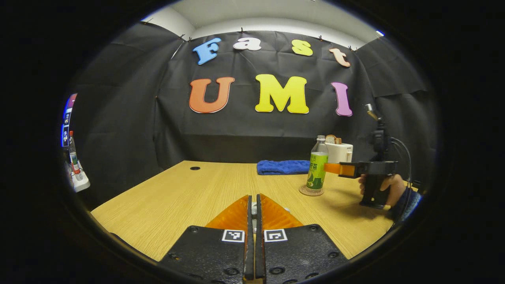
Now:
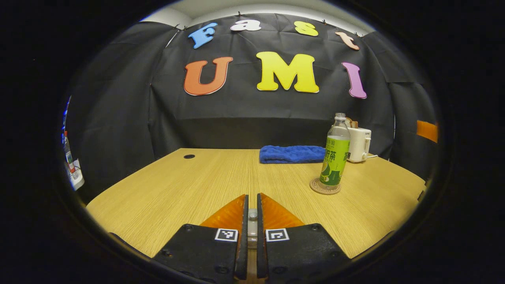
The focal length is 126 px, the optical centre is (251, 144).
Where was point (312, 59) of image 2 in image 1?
[304, 81]
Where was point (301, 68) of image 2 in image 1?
[294, 91]
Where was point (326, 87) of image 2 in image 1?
[315, 108]
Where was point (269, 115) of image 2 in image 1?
[265, 133]
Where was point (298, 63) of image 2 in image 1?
[292, 86]
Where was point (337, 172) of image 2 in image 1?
[319, 178]
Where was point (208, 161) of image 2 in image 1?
[212, 172]
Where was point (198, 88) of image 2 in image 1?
[202, 107]
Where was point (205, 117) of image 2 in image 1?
[208, 133]
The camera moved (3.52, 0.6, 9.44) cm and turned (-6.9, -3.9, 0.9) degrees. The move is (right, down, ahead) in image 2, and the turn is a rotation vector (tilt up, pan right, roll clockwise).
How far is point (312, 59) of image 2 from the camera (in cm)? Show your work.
In image 1: (304, 81)
Lens distortion: too large to triangulate
Depth by eye: about 50.2 cm
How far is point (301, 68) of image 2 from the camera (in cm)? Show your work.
In image 1: (294, 91)
Lens distortion: too large to triangulate
Depth by eye: about 52.3 cm
